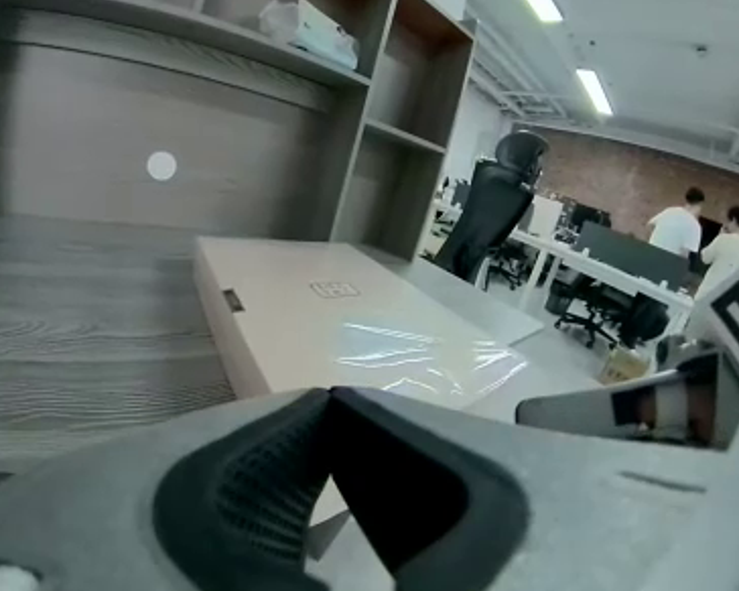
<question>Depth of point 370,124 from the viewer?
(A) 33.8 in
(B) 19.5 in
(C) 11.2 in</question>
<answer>B</answer>
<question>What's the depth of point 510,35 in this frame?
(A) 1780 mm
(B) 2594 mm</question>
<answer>B</answer>
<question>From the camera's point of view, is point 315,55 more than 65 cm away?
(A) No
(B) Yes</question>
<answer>A</answer>
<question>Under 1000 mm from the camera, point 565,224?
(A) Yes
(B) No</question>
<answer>B</answer>
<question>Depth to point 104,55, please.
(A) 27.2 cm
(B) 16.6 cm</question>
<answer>A</answer>
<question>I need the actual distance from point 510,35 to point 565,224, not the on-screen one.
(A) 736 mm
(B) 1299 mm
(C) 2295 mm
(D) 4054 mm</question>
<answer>C</answer>
